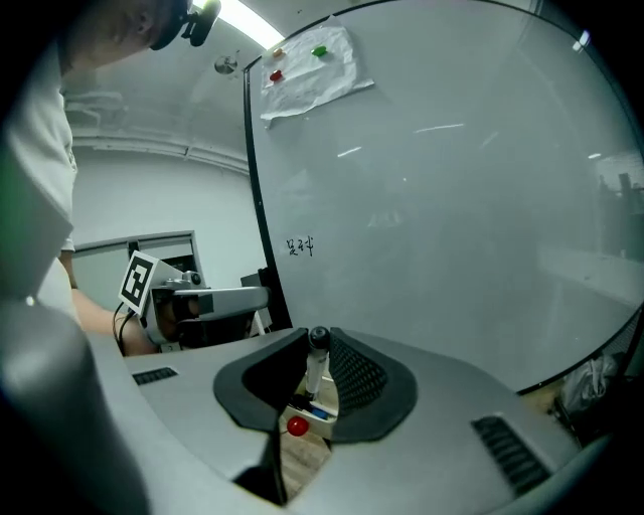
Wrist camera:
Operator: Under 230 millimeters from the camera, the point at 425,139?
A: Yes B: No
Robot: A
Operator: Checking: how far is the point at 382,233 from my camera right now?
A: 177 millimeters B: 122 millimeters C: 83 millimeters
Robot: A
Operator: Need to know the nearer one: the point at 252,262 or the point at 447,283.
A: the point at 252,262 B: the point at 447,283
Robot: B
